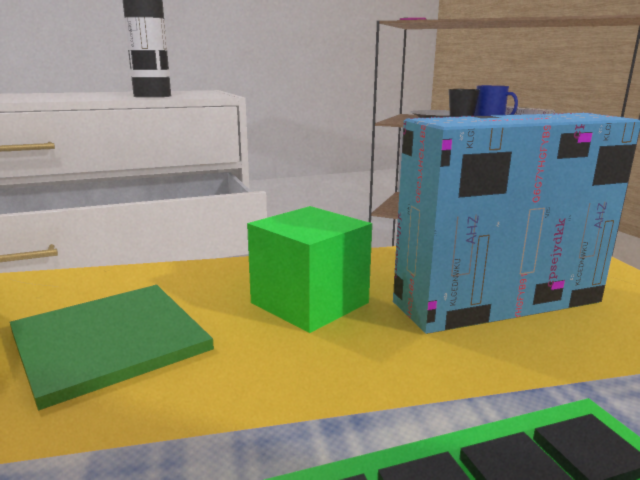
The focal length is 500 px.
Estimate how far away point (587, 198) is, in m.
0.185
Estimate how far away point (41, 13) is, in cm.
256.4
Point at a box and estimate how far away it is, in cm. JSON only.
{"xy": [508, 214], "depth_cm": 17.6}
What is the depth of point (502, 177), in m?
0.170
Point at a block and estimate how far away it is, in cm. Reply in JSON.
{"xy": [309, 265], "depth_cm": 17.3}
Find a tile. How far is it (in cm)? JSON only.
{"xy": [104, 343], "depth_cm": 16.7}
